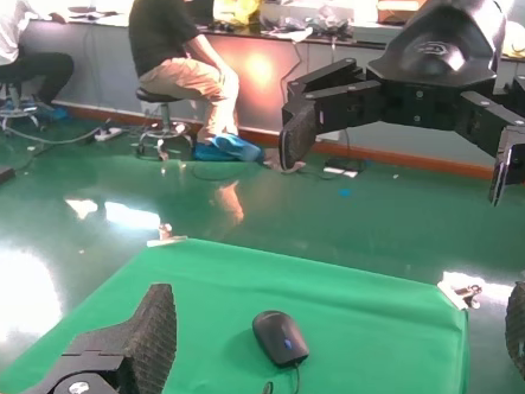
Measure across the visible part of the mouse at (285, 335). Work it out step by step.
True size ≈ 6.2 cm
Endpoints: (260, 347), (300, 329)
Size in pixels = √((300 - 260)² + (347 - 329)²) = 44 px
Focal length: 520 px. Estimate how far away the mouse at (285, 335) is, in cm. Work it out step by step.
Depth = focal length · true size / size in pixels = 520 · 6.2 / 44 = 73.3 cm
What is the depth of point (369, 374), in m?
0.71
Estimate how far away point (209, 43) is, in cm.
327.1
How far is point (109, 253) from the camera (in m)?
2.37
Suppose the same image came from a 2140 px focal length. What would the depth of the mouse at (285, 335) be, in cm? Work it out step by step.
Depth = focal length · true size / size in pixels = 2140 · 6.2 / 44 = 301.5 cm
